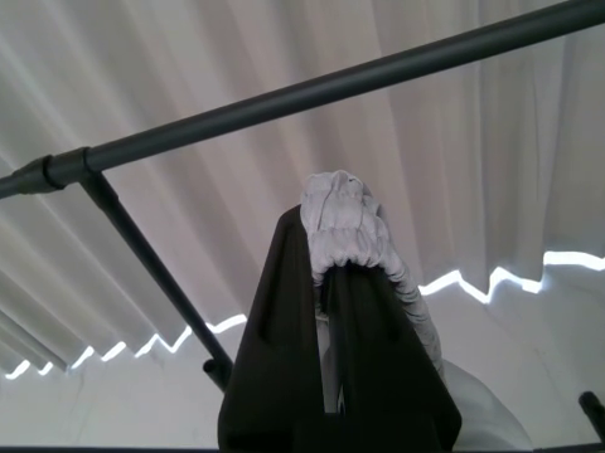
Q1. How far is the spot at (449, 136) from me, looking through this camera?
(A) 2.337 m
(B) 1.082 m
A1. (B)

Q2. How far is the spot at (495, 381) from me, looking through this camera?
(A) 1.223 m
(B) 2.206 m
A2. (A)

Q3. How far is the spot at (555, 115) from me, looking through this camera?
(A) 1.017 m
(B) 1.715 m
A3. (A)

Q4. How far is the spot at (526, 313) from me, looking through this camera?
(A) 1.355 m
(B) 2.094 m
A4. (A)

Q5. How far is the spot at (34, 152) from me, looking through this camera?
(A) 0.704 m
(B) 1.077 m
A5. (B)

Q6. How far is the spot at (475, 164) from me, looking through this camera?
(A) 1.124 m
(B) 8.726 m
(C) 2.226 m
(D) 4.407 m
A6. (A)

